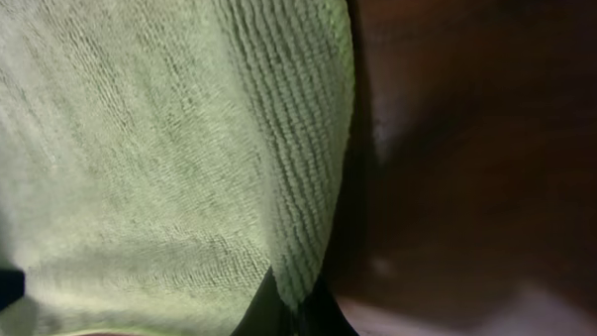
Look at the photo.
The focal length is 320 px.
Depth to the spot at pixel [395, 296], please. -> 8.4 cm.
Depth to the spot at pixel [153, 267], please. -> 12.9 cm.
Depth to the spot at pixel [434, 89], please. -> 6.1 cm.
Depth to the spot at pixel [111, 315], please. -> 15.6 cm.
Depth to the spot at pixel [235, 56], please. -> 7.2 cm.
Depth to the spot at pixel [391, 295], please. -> 8.4 cm.
